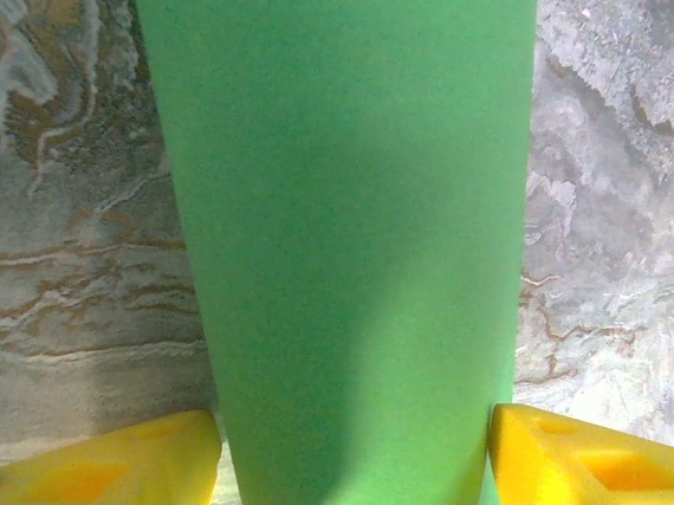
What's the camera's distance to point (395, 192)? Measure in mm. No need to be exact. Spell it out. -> Sixty-six millimetres.
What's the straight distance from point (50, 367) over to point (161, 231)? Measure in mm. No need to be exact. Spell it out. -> Twenty-eight millimetres.
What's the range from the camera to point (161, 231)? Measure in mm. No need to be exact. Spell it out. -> Seventy-eight millimetres.
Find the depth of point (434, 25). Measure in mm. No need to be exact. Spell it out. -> Sixty-one millimetres.
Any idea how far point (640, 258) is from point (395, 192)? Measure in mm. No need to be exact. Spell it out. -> One hundred forty-four millimetres.
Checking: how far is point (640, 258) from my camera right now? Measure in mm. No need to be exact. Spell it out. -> One hundred sixty-seven millimetres.
